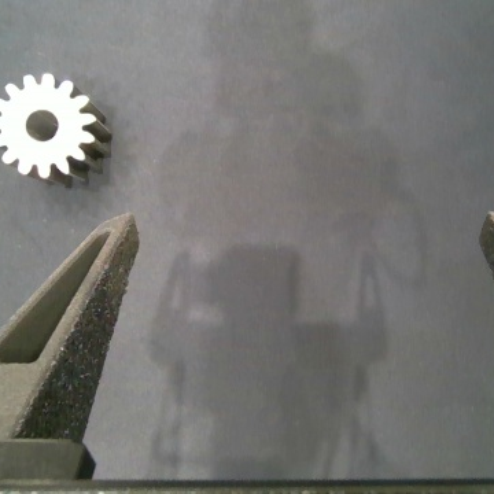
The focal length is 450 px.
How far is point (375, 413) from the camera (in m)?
0.26
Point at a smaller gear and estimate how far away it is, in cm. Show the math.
Pixel: (52, 136)
Opposite edges: (39, 176), (61, 83)
Size in the image = sqrt((61 - 39)^2 + (176 - 83)^2) = 96 px
Real size: about 4.7 cm
Distance from the camera = focal length * real size / size in the image = 450 * 4.7 / 96 = 22.0 cm
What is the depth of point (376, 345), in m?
0.26
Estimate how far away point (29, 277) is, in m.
0.24
